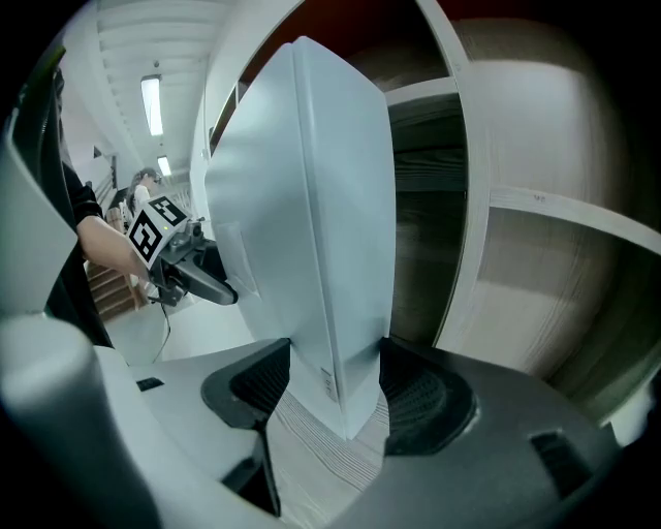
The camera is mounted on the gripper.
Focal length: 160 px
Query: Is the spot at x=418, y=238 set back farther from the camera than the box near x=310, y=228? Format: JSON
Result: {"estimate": true}
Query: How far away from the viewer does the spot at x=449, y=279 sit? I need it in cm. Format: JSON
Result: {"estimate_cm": 19.6}
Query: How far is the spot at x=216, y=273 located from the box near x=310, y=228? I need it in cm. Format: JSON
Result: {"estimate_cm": 24.9}
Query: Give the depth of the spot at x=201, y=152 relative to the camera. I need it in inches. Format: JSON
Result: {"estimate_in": 38.0}
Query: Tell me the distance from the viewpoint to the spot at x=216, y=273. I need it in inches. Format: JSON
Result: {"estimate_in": 8.8}
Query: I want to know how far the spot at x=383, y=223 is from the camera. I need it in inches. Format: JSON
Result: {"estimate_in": 2.8}
